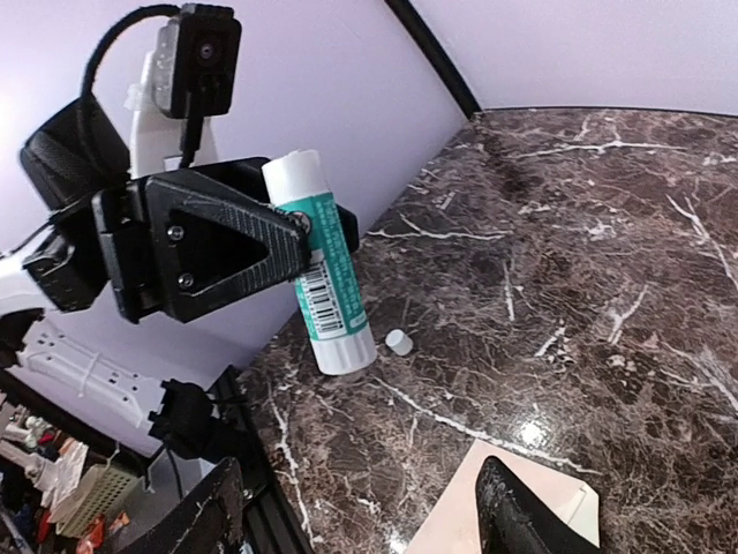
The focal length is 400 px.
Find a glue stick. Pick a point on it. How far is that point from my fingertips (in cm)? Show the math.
Where the fingertips would meet: pixel (359, 478), depth ≈ 9.4 cm
Glue stick: pixel (329, 305), depth ≈ 13.6 cm
Ahead = object depth − fingertip depth = 13.6 − 9.4 = 4.2 cm
Right of the fingertips ≈ -1.0 cm
Down from the fingertips ≈ -4.3 cm
Total distance = √(ahead² + right² + down²) = √(4.2² + (-1.0)² + (-4.3)²) = 6.1 cm
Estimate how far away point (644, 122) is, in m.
0.42
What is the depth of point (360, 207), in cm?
72.7
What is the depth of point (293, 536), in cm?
37.1
